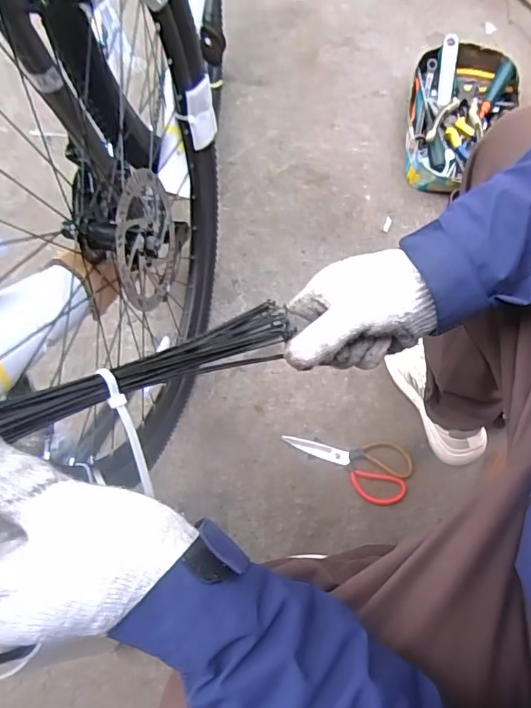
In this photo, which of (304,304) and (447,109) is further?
(447,109)

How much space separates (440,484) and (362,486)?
0.460 ft

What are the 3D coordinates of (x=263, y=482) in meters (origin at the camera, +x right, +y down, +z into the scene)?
(0.005, 0.242, 0.841)

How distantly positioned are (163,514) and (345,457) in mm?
613

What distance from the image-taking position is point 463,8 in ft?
3.86

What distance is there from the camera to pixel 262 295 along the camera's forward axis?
99.6 cm

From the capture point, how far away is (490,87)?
1.02 m

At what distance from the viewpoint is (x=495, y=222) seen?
35.6 cm

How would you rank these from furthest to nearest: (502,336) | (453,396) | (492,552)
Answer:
(453,396) → (502,336) → (492,552)

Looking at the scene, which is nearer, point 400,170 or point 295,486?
point 295,486

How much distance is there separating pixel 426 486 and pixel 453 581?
47.5 centimetres

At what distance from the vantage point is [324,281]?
0.41 m

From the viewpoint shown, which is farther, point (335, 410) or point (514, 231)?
point (335, 410)

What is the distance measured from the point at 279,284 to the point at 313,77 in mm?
485

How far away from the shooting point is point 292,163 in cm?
110.0

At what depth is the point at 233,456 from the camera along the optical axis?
2.841ft

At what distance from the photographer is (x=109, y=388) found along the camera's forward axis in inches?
11.73

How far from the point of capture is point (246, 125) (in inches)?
45.72

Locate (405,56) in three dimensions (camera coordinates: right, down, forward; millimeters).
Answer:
(326, -610, 1160)

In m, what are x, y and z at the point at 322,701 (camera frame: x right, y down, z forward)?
(0.031, 0.192, 0.228)

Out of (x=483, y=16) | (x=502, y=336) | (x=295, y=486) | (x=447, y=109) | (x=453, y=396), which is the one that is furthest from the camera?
(x=483, y=16)

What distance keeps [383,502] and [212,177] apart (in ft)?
2.02

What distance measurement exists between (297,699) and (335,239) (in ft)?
2.85
